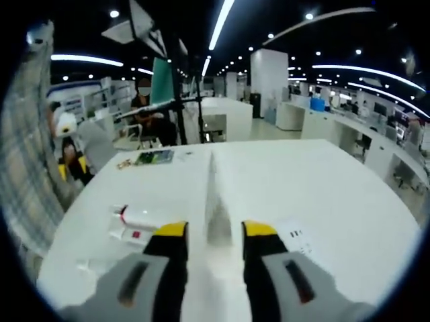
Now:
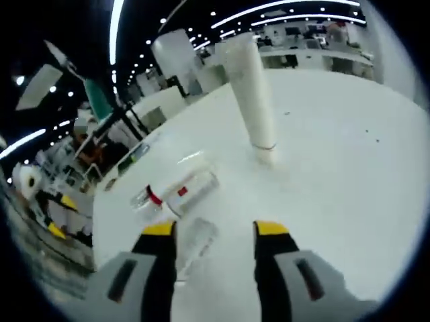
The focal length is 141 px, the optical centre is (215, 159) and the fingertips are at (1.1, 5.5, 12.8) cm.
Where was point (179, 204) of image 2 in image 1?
[127, 240]
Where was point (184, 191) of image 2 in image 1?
[137, 235]
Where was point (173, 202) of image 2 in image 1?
[127, 234]
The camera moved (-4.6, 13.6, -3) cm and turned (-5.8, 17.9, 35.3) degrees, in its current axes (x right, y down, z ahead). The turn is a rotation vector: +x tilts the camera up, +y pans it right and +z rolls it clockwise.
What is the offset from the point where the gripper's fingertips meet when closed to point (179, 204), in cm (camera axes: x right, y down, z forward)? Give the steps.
Match in image 1: (127, 240)
Lens distortion: too large to triangulate
Depth ≈ 18.6 cm
Right of the camera ≈ -5.0 cm
Down from the camera ≈ 6.3 cm
From the fingertips = (right, down, depth) - fingertips = (-5.0, 6.3, 18.6) - (1.1, 5.5, 12.8) = (-6.1, 0.8, 5.8) cm
Between the fingers? no
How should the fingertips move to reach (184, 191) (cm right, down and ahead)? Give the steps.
Match in image 1: (137, 235)
Lens distortion: too large to triangulate
Depth ≈ 19.6 cm
Right of the camera ≈ -4.4 cm
Down from the camera ≈ 4.6 cm
From the fingertips = (right, down, depth) - fingertips = (-4.4, 4.6, 19.6) - (1.1, 5.5, 12.8) = (-5.5, -0.9, 6.8) cm
Between the fingers? no
